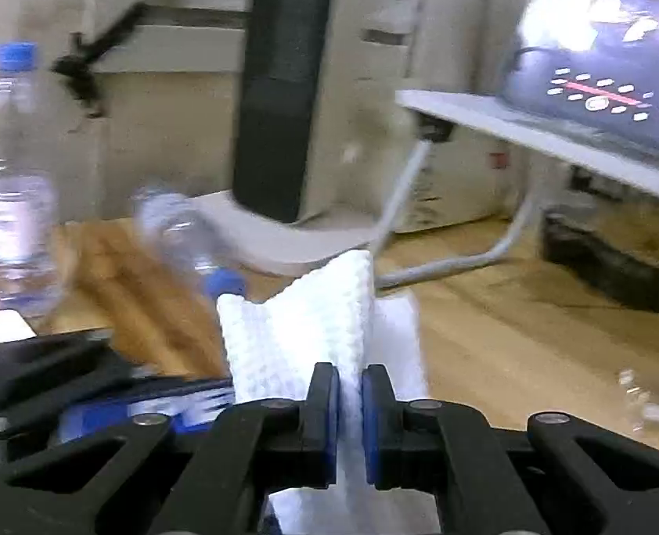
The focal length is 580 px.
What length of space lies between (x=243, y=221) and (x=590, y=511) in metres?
0.609

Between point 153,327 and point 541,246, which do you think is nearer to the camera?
point 153,327

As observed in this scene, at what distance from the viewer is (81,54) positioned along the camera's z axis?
1.982 feet

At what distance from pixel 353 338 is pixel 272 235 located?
0.503 m

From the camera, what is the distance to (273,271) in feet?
1.942

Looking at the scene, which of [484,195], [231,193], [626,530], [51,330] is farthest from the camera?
[484,195]

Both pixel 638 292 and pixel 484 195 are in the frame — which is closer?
pixel 638 292

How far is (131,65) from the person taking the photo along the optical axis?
64.8 cm

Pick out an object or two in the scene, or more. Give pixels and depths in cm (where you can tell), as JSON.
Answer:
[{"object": "can", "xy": [157, 408]}, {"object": "upright water bottle", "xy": [16, 181]}, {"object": "folded white cloth", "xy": [322, 330], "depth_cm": 14.5}, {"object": "wooden table", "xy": [517, 338], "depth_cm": 53.7}]

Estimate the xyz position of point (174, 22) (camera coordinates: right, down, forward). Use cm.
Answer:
(-19.4, -30.3, 66.0)

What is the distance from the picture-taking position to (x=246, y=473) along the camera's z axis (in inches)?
2.87

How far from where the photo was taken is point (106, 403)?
184mm

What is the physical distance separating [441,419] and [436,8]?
870mm

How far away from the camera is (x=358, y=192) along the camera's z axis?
0.742m

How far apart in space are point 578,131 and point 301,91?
31.0 cm

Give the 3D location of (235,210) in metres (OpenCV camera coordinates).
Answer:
(-0.111, -0.067, 0.678)

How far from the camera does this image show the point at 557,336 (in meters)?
0.549

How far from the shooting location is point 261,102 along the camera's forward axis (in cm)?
61.4
